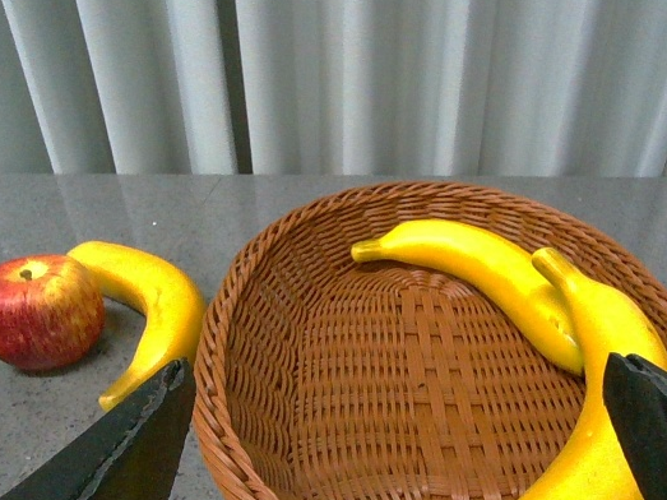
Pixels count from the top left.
The estimated depth of the crosswise banana at (x=482, y=274) from the camera is 356 millimeters.
The z-distance from the camera to the spot at (x=26, y=240) is 489 millimeters.
Along the camera's viewing axis, the spot at (x=603, y=152) is 629 millimeters out.
